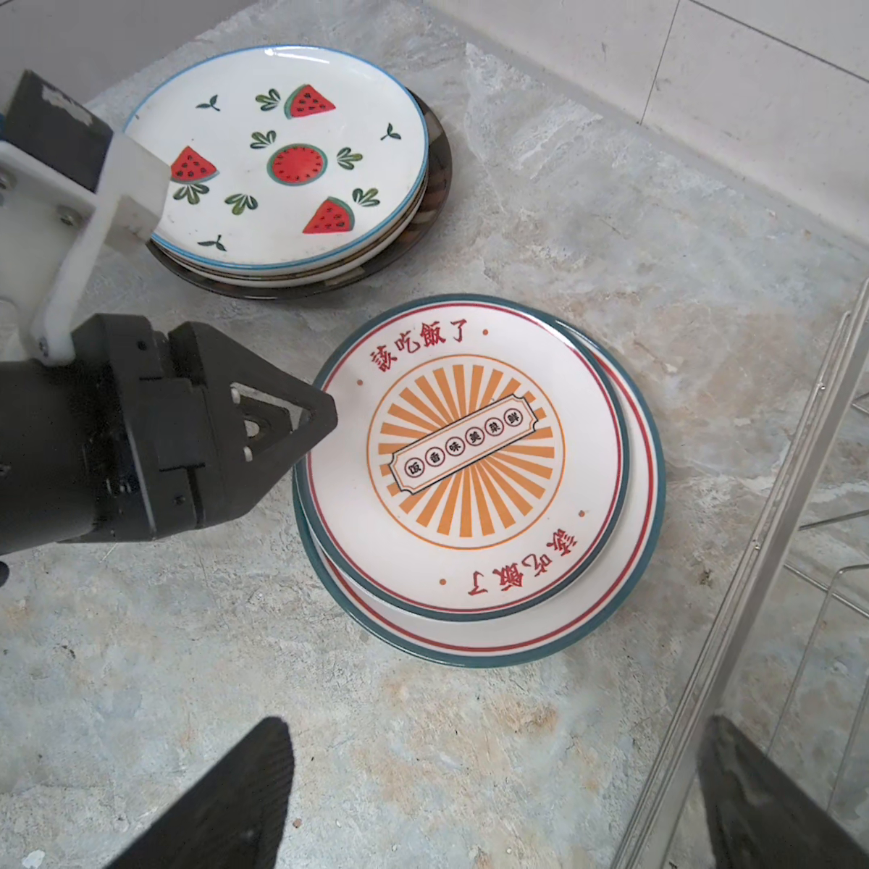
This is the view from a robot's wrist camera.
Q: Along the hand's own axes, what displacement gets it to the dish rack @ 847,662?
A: 7.7 inches to the right, then 4.5 inches down, then 4.8 inches forward
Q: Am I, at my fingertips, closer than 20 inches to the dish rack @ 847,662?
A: yes
